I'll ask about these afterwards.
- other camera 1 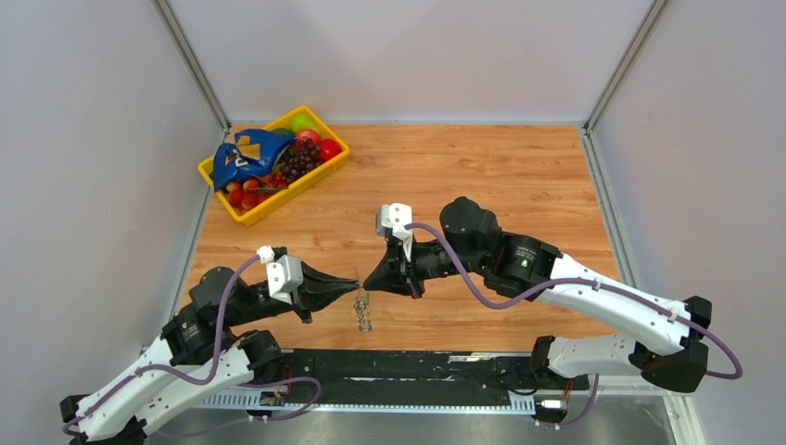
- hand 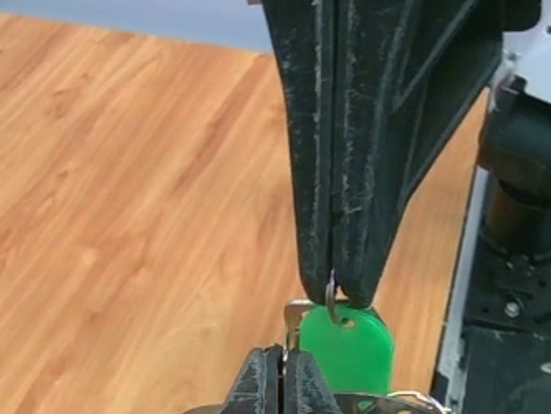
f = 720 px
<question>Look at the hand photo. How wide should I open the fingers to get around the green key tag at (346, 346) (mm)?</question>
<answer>20 millimetres</answer>
